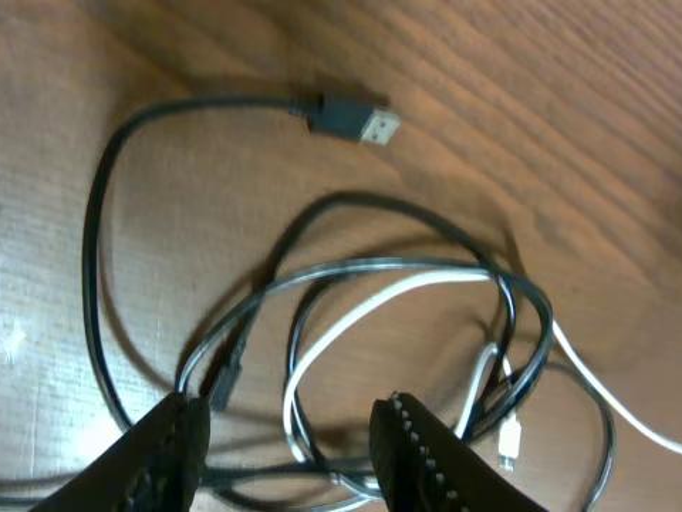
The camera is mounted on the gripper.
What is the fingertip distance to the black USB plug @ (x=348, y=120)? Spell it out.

Twelve centimetres

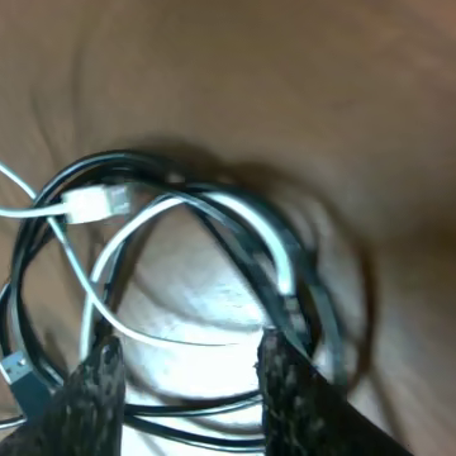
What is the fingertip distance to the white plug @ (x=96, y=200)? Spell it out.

Ten centimetres

